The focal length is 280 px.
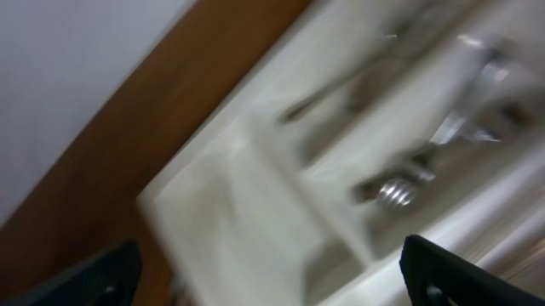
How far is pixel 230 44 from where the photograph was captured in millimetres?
393

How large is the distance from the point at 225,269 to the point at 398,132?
246 millimetres

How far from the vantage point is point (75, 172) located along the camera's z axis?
20.01 inches

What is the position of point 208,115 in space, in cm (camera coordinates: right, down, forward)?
(-9.3, -5.5, 39.5)

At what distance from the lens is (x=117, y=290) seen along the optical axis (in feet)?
0.27

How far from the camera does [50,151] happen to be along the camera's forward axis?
510 millimetres

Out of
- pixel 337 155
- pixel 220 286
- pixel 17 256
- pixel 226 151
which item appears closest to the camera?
pixel 337 155

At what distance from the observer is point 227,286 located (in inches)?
12.10

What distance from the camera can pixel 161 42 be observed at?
1.480ft

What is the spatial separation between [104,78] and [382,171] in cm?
44.6

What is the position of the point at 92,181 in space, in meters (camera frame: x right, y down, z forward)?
(-0.322, 0.049, 0.487)

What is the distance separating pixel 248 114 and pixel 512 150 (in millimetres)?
253

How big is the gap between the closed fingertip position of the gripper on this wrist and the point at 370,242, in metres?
0.19

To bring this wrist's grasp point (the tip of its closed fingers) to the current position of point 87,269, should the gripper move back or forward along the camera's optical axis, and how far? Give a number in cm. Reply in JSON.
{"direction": "back", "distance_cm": 2.5}

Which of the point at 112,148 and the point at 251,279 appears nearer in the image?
the point at 251,279

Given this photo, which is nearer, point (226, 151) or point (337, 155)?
point (337, 155)

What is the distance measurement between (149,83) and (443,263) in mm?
477

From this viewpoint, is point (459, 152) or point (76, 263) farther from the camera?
point (76, 263)

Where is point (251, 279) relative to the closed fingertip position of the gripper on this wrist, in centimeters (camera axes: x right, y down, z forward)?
(-2.6, 12.0, 24.2)

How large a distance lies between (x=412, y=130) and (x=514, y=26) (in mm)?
123

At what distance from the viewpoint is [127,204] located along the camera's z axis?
445 mm

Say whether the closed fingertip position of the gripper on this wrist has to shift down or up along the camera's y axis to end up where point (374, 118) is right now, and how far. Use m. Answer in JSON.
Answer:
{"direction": "up", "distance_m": 0.067}

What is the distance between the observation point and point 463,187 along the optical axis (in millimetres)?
246

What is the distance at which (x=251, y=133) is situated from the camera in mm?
343

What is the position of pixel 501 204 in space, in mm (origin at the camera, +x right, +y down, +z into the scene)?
(202, 45, 243)

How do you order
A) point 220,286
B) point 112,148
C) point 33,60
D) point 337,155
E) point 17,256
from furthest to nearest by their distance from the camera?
point 17,256 → point 112,148 → point 33,60 → point 220,286 → point 337,155

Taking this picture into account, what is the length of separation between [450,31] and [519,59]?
6.4 centimetres
